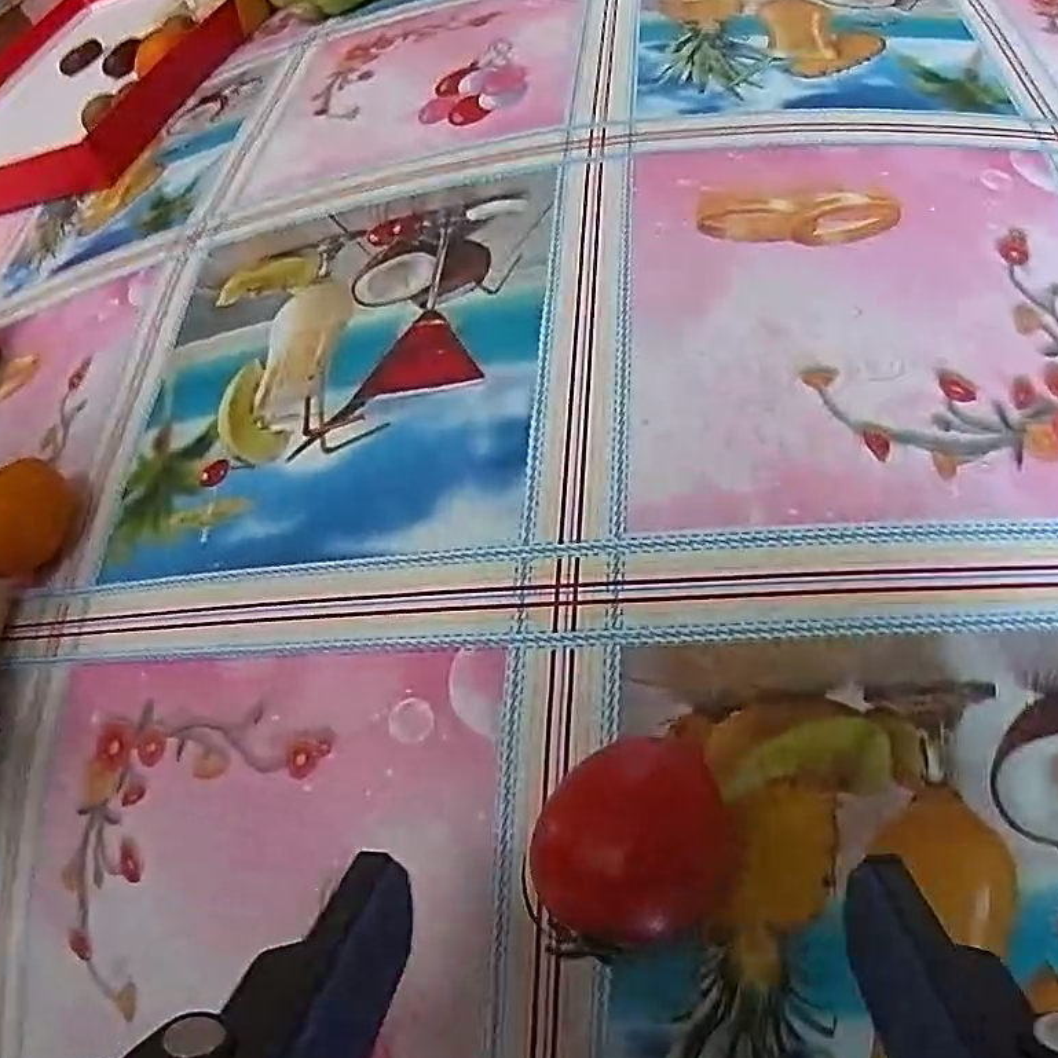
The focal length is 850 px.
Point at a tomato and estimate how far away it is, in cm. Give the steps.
Position in the image: (630, 846)
Edge pixels: (528, 855), (734, 828)
Span in the image = √((734 - 528)² + (855 - 828)²) = 208 px
Physical span ≈ 3.3 cm
Distance from the camera = focal length × physical span / span in the image = 850 × 3.3 / 208 = 13.5 cm
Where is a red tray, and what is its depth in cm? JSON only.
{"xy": [35, 182], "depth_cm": 28.2}
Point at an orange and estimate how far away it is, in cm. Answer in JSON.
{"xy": [11, 530], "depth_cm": 18.2}
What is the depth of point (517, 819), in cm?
15.5
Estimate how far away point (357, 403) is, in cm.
20.1
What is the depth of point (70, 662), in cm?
18.9
